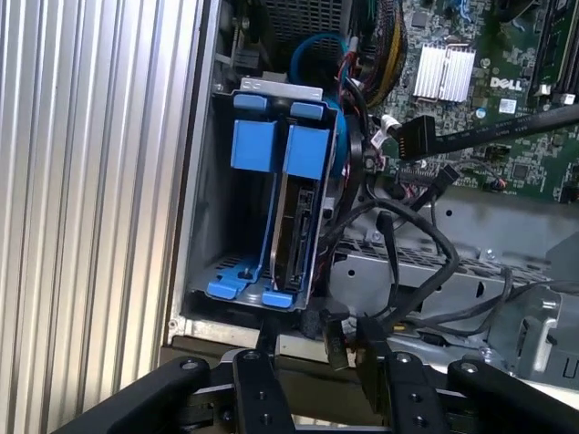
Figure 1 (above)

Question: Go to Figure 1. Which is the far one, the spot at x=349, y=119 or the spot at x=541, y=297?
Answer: The spot at x=349, y=119

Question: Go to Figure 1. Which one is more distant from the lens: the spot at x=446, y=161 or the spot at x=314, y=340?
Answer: The spot at x=446, y=161

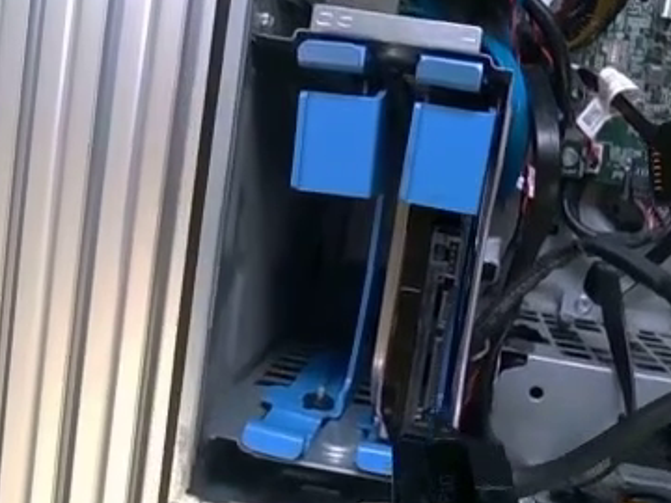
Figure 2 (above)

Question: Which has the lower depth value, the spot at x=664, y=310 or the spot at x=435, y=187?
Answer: The spot at x=435, y=187

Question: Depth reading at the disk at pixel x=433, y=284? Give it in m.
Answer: Approximately 0.197m

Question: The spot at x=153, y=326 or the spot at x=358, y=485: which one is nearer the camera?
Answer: The spot at x=358, y=485

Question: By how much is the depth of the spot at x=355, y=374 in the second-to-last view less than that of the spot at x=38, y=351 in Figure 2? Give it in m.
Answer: 0.196m

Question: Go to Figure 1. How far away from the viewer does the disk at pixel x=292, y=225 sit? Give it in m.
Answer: Approximately 0.201m

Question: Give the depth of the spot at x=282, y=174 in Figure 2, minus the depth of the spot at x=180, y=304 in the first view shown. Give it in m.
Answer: 0.047m

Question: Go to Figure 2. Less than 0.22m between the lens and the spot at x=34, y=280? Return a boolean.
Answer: False

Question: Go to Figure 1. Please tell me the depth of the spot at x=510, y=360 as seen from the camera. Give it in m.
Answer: Approximately 0.215m

